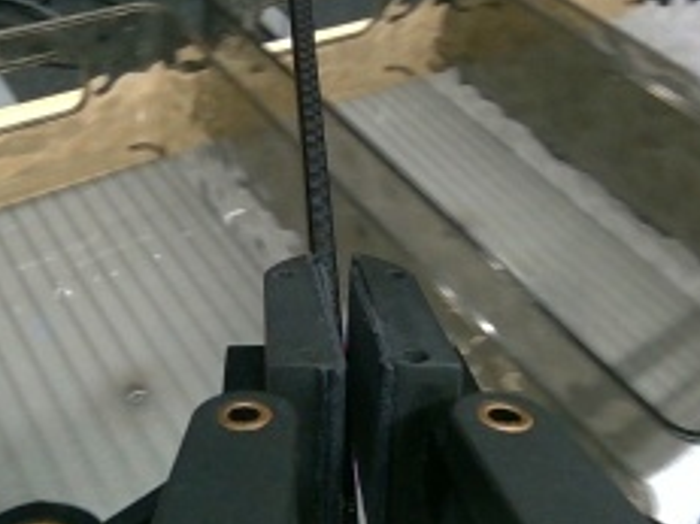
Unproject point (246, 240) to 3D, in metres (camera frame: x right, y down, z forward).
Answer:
(-0.045, -0.009, 0.284)

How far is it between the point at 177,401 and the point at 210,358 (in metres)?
0.022

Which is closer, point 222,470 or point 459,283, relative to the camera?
point 222,470

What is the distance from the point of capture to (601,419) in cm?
19.7

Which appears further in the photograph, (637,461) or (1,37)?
(1,37)

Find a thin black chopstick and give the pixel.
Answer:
(310, 134)

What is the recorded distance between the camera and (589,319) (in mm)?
308

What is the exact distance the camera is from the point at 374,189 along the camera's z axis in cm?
24.0

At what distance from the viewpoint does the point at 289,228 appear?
0.838 feet

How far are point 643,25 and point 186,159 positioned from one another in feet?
1.154

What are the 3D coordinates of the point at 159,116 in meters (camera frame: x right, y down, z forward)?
(-0.091, -0.069, 0.305)

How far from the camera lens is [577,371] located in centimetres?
19.7

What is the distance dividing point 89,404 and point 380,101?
0.244 metres

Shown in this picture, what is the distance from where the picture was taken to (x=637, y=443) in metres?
0.191

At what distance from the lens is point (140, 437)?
0.728ft

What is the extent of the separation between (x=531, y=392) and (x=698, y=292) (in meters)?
0.188

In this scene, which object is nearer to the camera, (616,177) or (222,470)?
(222,470)

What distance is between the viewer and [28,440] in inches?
8.32
